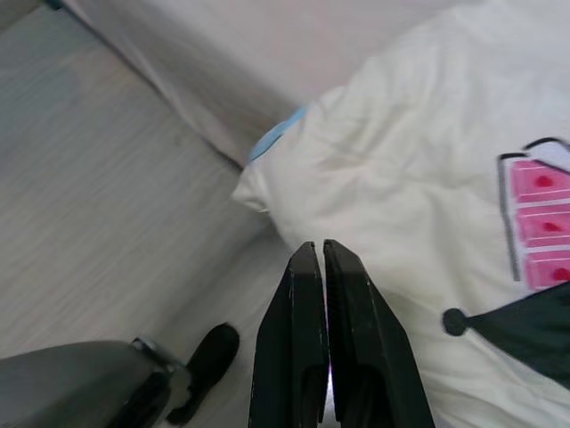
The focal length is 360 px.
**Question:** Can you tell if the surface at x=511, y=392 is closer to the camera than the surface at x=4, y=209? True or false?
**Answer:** True.

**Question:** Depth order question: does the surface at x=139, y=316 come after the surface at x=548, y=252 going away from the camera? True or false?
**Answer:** True.

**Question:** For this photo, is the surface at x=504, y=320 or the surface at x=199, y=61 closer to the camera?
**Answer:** The surface at x=504, y=320.

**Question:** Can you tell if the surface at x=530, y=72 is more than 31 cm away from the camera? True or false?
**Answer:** False.

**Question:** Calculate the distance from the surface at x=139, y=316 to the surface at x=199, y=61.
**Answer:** 54.3 cm.

